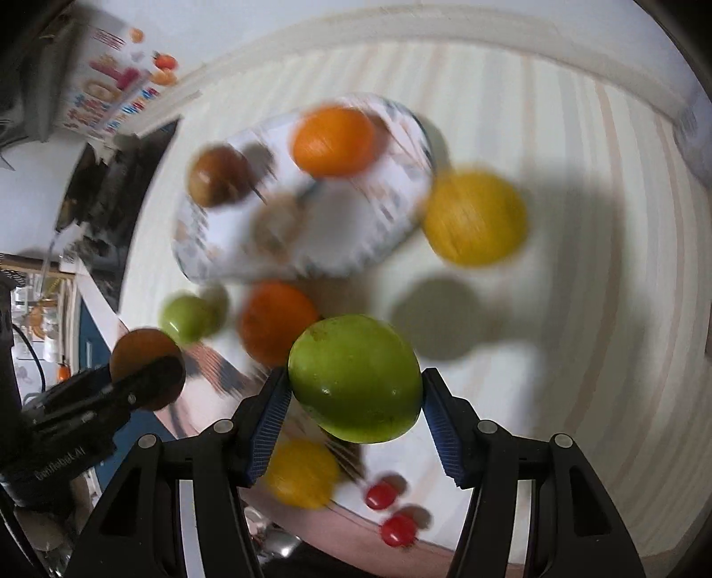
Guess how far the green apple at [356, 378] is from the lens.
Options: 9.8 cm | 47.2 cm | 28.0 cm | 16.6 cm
9.8 cm
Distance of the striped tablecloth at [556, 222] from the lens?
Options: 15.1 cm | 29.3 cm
15.1 cm
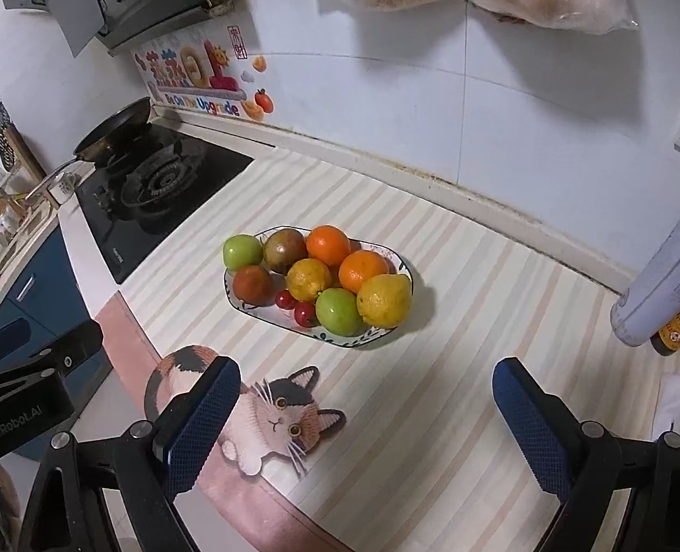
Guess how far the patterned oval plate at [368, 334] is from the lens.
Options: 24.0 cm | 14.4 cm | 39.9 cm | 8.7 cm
39.9 cm
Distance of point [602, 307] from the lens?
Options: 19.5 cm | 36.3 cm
36.3 cm
